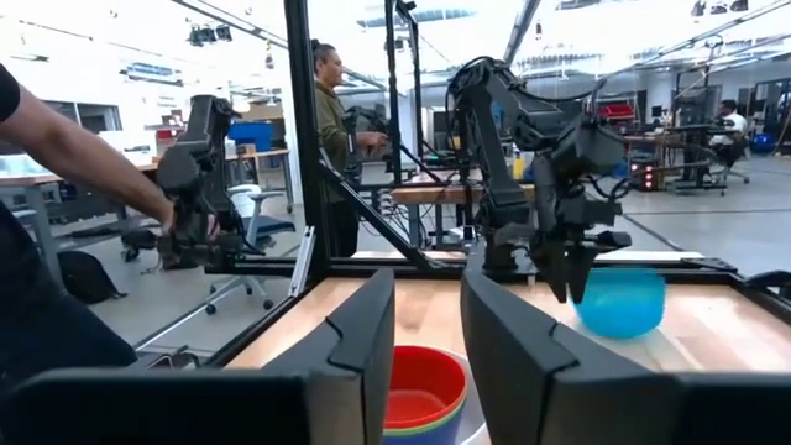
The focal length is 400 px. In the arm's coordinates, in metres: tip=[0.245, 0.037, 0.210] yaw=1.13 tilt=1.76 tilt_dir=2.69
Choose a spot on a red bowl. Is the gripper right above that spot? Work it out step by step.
Red bowl: at (418, 378)
Going straight down, the gripper lands: below the picture
Error right in the picture ≈ 0.000 m
Error up in the picture ≈ 0.238 m
Picture right, in the arm's axes = (cos(yaw), sin(yaw)) = (cos(1.13), sin(1.13)) = (0.427, 0.904)
Picture up, in the arm's axes = (-sin(yaw), cos(yaw)) = (-0.904, 0.427)
Move = error right × picture right + error up × picture up = 0.000 × (0.427, 0.904) + 0.238 × (-0.904, 0.427) = (-0.215, 0.102) m
Goal = tip + move = (0.245, 0.037) + (-0.215, 0.102) = (0.030, 0.139) m
Length of the move = √((-0.215)² + 0.102²) = 0.238 m
Lined up (within 0.02 m)? 0.238 ≥ 0.02, so no
